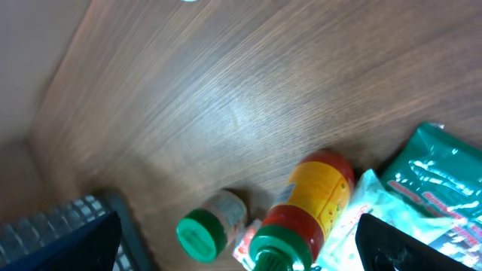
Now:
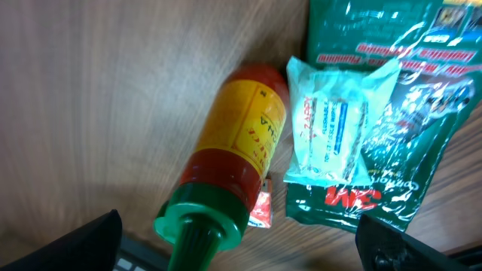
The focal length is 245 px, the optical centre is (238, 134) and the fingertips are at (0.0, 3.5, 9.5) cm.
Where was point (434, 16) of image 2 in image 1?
out of view
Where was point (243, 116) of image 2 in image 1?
[328, 197]
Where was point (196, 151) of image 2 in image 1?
[288, 204]
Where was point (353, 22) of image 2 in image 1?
[432, 177]
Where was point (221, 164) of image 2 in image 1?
[305, 223]
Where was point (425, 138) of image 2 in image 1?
out of view
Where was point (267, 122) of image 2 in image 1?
[338, 210]
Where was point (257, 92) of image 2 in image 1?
[340, 183]
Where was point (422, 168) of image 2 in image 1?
out of view
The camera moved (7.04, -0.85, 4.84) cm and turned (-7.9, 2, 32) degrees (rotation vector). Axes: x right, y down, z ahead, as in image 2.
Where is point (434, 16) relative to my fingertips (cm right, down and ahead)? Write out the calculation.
Same point in image 1: out of view, so can't triangulate
Depth ≈ 15.2 cm
Right of the camera ≈ 12.3 cm
Down from the camera ≈ -7.5 cm
Offset = (right, down, depth) - fingertips = (12.3, -7.5, 15.2) - (0.0, 3.5, 9.5) = (12.3, -11.0, 5.7) cm
Would the fingertips close on that exact spot? no
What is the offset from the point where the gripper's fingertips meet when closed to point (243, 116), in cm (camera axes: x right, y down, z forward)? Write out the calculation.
Same point in image 1: (328, 197)
Lens distortion: small
Without the rotation = (328, 197) rotated by (7.9, -2, -32) degrees = (328, 110)
Shift in x = 328 - 243 = 85 px
Pixels from centre = 328 - 238 = 90 px
Depth = (focal length · move right - pixels from centre · move ahead) / shift = (245 · 7.04 - 90 · 4.84) / 85 = (1724.8 - 435.6) / 85 = 1289.2 / 85 = 15.2 cm
Right of the camera = (x - centre x) · depth / focal length = (243 - 238) · 15.2 / 245 = 0.3 cm
Down from the camera = (y - centre y) · depth / focal length = (116 - 134) · 15.2 / 245 = -1.1 cm
Offset = (right, down, depth) - fingertips = (0.3, -1.1, 15.2) - (0.0, 3.5, 9.5) = (0.3, -4.6, 5.7) cm
Would the fingertips close on that exact spot? no
